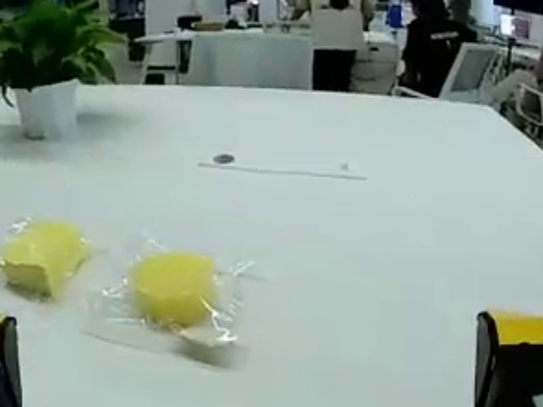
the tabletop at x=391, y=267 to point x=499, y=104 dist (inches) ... 119.1
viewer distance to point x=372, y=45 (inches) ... 111.1
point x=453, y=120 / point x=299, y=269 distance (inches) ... 27.3
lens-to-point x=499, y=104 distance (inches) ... 107.3
